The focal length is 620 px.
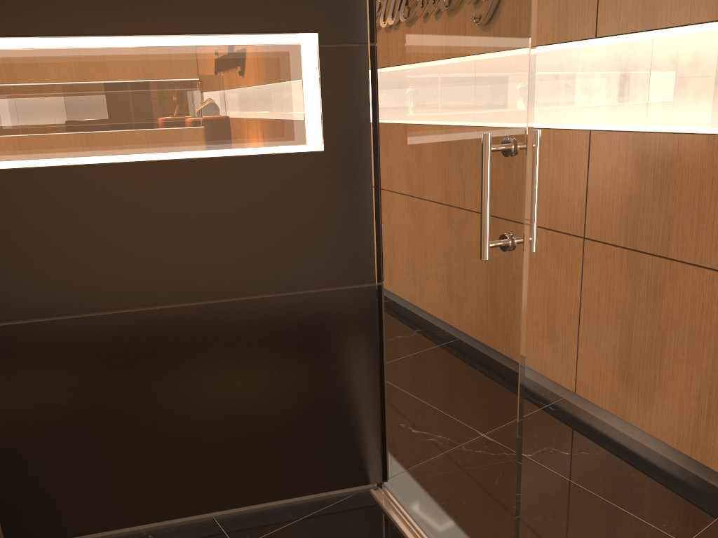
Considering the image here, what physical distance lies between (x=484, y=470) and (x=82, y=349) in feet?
4.70

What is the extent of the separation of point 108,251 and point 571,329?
7.40 feet

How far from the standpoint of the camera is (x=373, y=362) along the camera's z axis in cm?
249

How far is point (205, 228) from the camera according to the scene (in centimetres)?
220

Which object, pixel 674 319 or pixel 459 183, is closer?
pixel 459 183

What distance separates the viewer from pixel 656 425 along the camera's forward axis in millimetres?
2785

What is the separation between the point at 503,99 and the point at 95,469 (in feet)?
6.39

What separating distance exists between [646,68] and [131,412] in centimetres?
246

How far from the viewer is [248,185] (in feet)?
7.22

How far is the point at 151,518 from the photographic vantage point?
2.43 meters

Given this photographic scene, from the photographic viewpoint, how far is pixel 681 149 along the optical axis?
2.47 m

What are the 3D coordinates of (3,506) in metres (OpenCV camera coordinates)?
(-1.30, 0.87, 2.28)

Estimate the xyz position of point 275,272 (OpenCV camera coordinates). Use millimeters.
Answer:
(-310, 12, 2301)

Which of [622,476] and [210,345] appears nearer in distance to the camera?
[210,345]

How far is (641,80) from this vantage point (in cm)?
260

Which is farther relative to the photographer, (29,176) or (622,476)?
(622,476)

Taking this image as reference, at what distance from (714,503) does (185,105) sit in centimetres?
255

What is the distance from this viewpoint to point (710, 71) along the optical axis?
232 centimetres

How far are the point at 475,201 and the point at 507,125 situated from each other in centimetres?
25

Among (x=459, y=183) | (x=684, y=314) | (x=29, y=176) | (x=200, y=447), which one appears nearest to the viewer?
(x=459, y=183)

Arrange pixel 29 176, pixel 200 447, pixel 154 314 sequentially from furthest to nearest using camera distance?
pixel 200 447
pixel 154 314
pixel 29 176

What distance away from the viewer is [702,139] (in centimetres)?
239

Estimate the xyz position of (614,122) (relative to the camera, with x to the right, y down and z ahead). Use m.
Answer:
(1.14, -0.65, 2.77)
